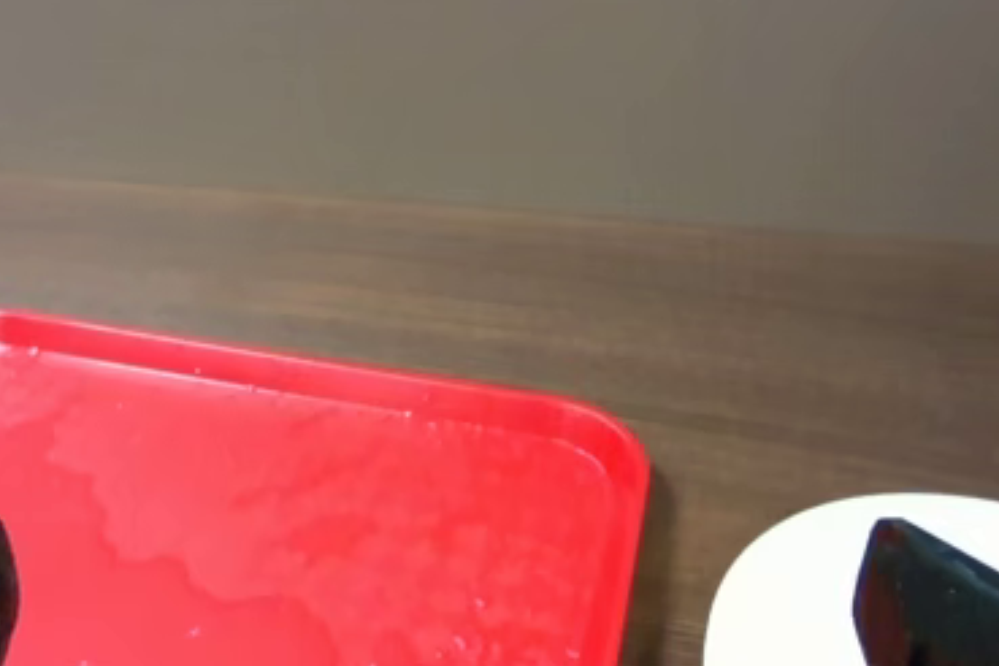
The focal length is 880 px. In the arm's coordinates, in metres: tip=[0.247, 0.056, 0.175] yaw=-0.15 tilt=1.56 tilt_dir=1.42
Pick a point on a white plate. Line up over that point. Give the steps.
White plate: pixel (783, 661)
Spot straight below the gripper: below the image
Error right in the image ≈ 0.106 m
Error up in the image ≈ 0.129 m
Image right, in the arm's axes = (cos(yaw), sin(yaw)) = (cos(-0.15), sin(-0.15)) = (0.989, -0.149)
Image up, in the arm's axes = (-sin(yaw), cos(yaw)) = (0.149, 0.989)
Move = error right × image right + error up × image up = 0.106 × (0.989, -0.149) + 0.129 × (0.149, 0.989) = (0.124, 0.112) m
Target = tip + move = (0.247, 0.056) + (0.124, 0.112) = (0.371, 0.168) m
Length of the move = √(0.124² + 0.112²) = 0.167 m
Lined up before moving (within 0.02 m)? 0.167 ≥ 0.02, so no
